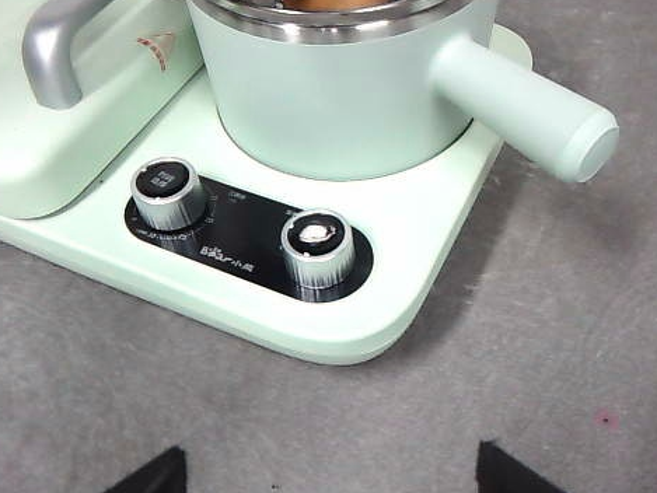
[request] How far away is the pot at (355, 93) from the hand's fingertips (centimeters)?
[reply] ~20.9 centimeters
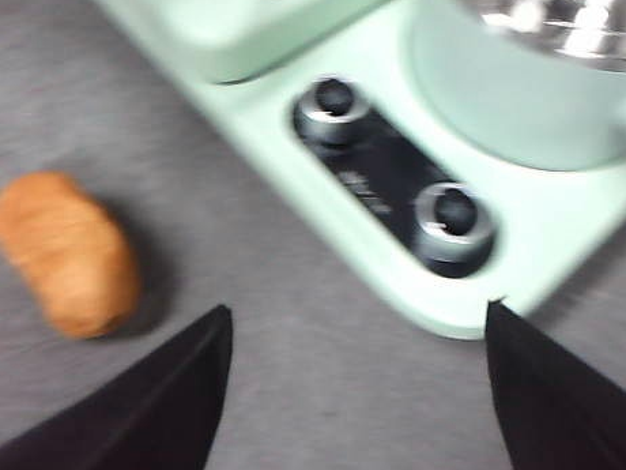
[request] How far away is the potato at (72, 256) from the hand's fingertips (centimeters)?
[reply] ~21.6 centimeters
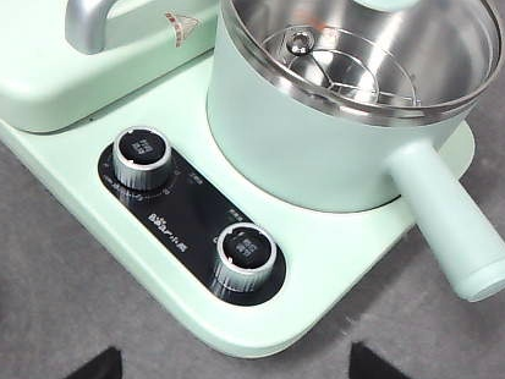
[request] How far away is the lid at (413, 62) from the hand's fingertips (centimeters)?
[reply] ~29.8 centimeters
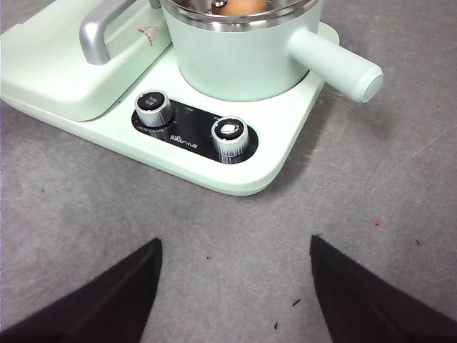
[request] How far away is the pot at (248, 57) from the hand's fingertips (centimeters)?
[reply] ~20.9 centimeters
